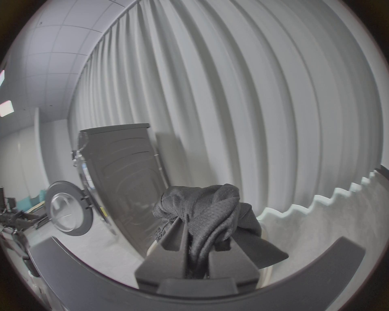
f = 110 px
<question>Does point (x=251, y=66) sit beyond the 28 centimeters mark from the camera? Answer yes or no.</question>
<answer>Yes.</answer>
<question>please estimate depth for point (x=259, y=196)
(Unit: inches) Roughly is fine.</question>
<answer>24 inches.</answer>
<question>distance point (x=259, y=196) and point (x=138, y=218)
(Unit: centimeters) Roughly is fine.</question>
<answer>74 centimeters.</answer>
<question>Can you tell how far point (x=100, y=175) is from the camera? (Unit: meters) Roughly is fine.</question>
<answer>0.34 meters.</answer>
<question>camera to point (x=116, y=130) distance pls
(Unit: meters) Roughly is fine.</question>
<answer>0.43 meters.</answer>
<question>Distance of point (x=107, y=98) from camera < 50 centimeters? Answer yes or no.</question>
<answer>No.</answer>
